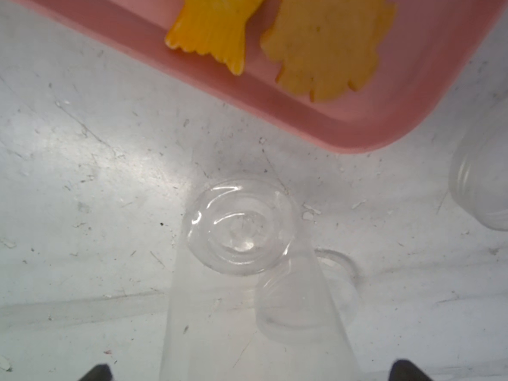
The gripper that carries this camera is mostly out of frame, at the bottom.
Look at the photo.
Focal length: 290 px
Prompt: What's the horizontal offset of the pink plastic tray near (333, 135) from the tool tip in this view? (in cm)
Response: right 3.4 cm

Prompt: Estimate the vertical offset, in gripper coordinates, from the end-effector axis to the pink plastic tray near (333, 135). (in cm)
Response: up 6.0 cm

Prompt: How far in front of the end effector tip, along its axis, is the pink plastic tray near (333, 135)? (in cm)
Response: 6.2 cm

